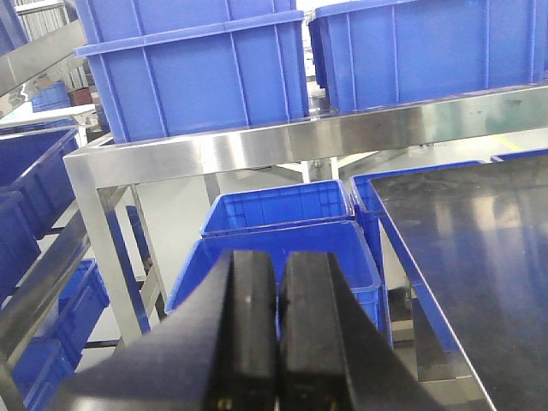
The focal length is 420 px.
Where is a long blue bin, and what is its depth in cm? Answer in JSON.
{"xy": [322, 201], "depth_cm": 140.6}
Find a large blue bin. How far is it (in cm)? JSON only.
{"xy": [32, 171], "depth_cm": 106.6}
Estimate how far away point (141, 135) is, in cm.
68.5
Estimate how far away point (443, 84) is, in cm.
65.3
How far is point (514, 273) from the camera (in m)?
0.370
